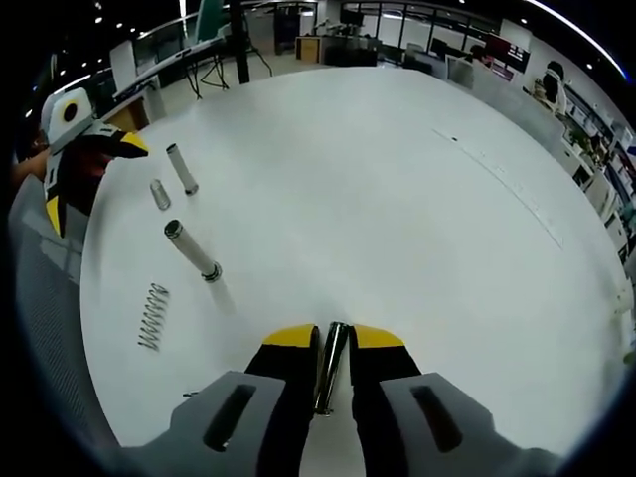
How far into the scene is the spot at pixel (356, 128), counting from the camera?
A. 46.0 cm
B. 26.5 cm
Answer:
B
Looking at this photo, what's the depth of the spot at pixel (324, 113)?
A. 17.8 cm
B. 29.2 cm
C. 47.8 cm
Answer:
B
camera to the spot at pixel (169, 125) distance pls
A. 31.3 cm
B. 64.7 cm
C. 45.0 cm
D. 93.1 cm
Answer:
A
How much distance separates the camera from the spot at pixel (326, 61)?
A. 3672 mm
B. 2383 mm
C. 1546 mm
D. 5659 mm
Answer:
A
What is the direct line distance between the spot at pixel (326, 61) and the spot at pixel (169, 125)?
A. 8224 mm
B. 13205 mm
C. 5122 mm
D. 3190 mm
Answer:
C
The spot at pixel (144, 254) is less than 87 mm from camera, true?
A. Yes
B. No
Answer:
B
